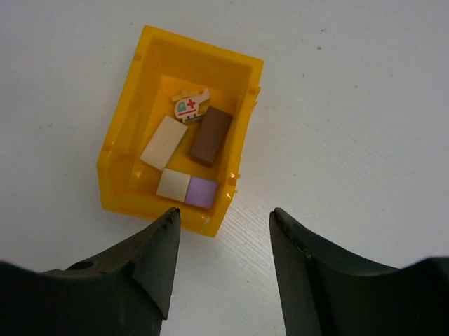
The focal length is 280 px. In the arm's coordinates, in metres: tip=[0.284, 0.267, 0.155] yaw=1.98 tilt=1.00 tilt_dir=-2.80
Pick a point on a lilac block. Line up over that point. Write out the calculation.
Lilac block: pixel (201, 190)
Spot straight below the gripper: (212, 213)
Offset right in the picture ≈ -0.009 m
Offset up in the picture ≈ 0.024 m
Picture right, in the arm's axes = (cos(yaw), sin(yaw)) = (cos(1.98), sin(1.98)) = (-0.398, 0.917)
Picture up, in the arm's axes = (-sin(yaw), cos(yaw)) = (-0.917, -0.398)
Move = offset right × picture right + offset up × picture up = -0.009 × (-0.398, 0.917) + 0.024 × (-0.917, -0.398) = (-0.018, -0.018) m
Goal = tip + move = (0.284, 0.267) + (-0.018, -0.018) = (0.266, 0.249) m
Length of the move = √((-0.018)² + (-0.018)²) = 0.025 m
Lined up already (within 0.02 m)? 0.025 ≥ 0.02, so no
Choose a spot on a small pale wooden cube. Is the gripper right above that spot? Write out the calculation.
Small pale wooden cube: pixel (173, 183)
Spot straight below the gripper: (212, 213)
Offset right in the picture ≈ -0.038 m
Offset up in the picture ≈ 0.031 m
Picture right, in the arm's axes = (cos(yaw), sin(yaw)) = (cos(1.98), sin(1.98)) = (-0.398, 0.917)
Picture up, in the arm's axes = (-sin(yaw), cos(yaw)) = (-0.917, -0.398)
Move = offset right × picture right + offset up × picture up = -0.038 × (-0.398, 0.917) + 0.031 × (-0.917, -0.398) = (-0.013, -0.047) m
Goal = tip + move = (0.284, 0.267) + (-0.013, -0.047) = (0.271, 0.220) m
Length of the move = √((-0.013)² + (-0.047)²) = 0.049 m
Lined up (within 0.02 m)? 0.049 ≥ 0.02, so no
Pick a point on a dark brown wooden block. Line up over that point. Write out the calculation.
Dark brown wooden block: pixel (214, 127)
Spot straight below the gripper: (212, 213)
Offset right in the picture ≈ 0.004 m
Offset up in the picture ≈ 0.092 m
Picture right, in the arm's axes = (cos(yaw), sin(yaw)) = (cos(1.98), sin(1.98)) = (-0.398, 0.917)
Picture up, in the arm's axes = (-sin(yaw), cos(yaw)) = (-0.917, -0.398)
Move = offset right × picture right + offset up × picture up = 0.004 × (-0.398, 0.917) + 0.092 × (-0.917, -0.398) = (-0.086, -0.033) m
Goal = tip + move = (0.284, 0.267) + (-0.086, -0.033) = (0.198, 0.234) m
Length of the move = √((-0.086)² + (-0.033)²) = 0.092 m
Lined up already (within 0.02 m)? 0.092 ≥ 0.02, so no
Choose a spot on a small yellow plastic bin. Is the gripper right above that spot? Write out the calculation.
Small yellow plastic bin: pixel (172, 63)
Spot straight below the gripper: (212, 213)
Offset right in the picture ≈ -0.042 m
Offset up in the picture ≈ 0.161 m
Picture right, in the arm's axes = (cos(yaw), sin(yaw)) = (cos(1.98), sin(1.98)) = (-0.398, 0.917)
Picture up, in the arm's axes = (-sin(yaw), cos(yaw)) = (-0.917, -0.398)
Move = offset right × picture right + offset up × picture up = -0.042 × (-0.398, 0.917) + 0.161 × (-0.917, -0.398) = (-0.131, -0.103) m
Goal = tip + move = (0.284, 0.267) + (-0.131, -0.103) = (0.153, 0.164) m
Length of the move = √((-0.131)² + (-0.103)²) = 0.167 m
Lined up (within 0.02 m)? 0.167 ≥ 0.02, so no
